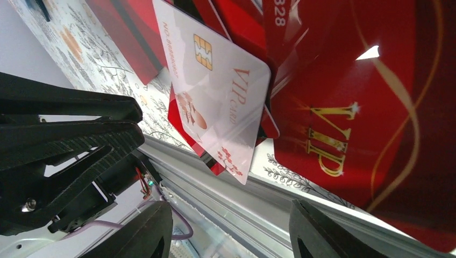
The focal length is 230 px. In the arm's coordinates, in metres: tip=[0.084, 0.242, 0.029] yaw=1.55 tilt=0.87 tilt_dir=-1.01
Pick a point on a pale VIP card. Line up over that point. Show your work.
Pale VIP card: pixel (220, 77)
Spot straight below the gripper: (269, 177)
Offset right in the image ≈ -0.026 m
Offset up in the image ≈ 0.044 m
Image right, in the arm's axes = (cos(yaw), sin(yaw)) = (cos(1.55), sin(1.55)) = (0.021, 1.000)
Image up, in the arm's axes = (-sin(yaw), cos(yaw)) = (-1.000, 0.021)
Move = offset right * image right + offset up * image up = -0.026 * (0.021, 1.000) + 0.044 * (-1.000, 0.021) = (-0.045, -0.025) m
Target = tip + move = (0.084, 0.242) + (-0.045, -0.025) = (0.039, 0.217) m
Length of the move = sqrt((-0.045)^2 + (-0.025)^2) = 0.051 m
Lined up to begin with (within 0.02 m)? 0.051 >= 0.02, so no
